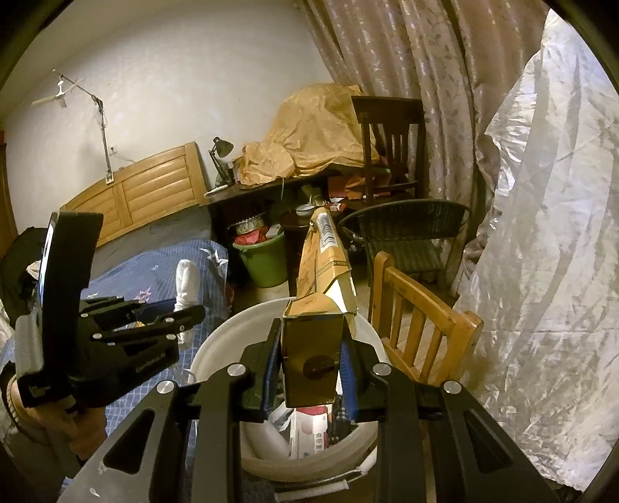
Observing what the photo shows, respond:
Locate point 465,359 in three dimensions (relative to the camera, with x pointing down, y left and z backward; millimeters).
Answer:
(133, -218, -259)

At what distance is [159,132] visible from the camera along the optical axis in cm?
146.5

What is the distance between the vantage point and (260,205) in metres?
1.421

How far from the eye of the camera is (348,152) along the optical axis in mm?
1172

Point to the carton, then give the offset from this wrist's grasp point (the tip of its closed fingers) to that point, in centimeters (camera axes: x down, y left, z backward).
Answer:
[321,302], offset (-1.8, -0.5, 1.9)

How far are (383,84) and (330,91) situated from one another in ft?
1.248

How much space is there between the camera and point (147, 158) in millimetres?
1482

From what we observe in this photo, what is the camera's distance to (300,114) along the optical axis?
138.5 centimetres

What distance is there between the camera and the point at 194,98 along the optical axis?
1466mm

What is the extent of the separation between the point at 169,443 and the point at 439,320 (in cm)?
35.6

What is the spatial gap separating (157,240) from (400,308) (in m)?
1.274

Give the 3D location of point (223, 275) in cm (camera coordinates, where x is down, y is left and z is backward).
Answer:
(4.2, 30.4, -81.5)

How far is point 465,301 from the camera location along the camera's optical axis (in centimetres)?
36.7

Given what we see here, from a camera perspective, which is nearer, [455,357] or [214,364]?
[455,357]

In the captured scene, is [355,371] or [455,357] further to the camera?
[455,357]

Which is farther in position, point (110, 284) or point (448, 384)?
point (110, 284)

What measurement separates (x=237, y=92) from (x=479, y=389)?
230.5 cm

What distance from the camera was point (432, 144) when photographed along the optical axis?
87.5cm
